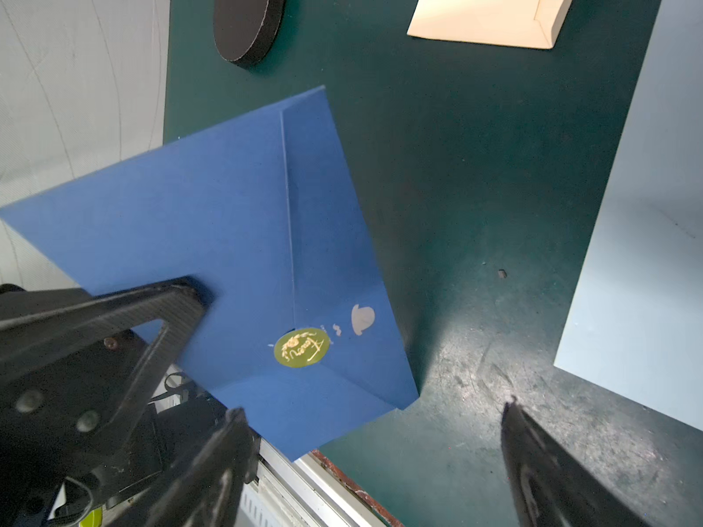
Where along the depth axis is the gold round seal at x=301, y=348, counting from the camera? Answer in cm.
18.0 centimetres.
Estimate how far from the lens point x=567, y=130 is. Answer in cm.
17.0 centimetres.
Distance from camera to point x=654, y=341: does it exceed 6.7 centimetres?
Yes.
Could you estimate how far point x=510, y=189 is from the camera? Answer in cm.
19.1 centimetres.
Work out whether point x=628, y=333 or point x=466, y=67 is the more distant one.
Point x=466, y=67.
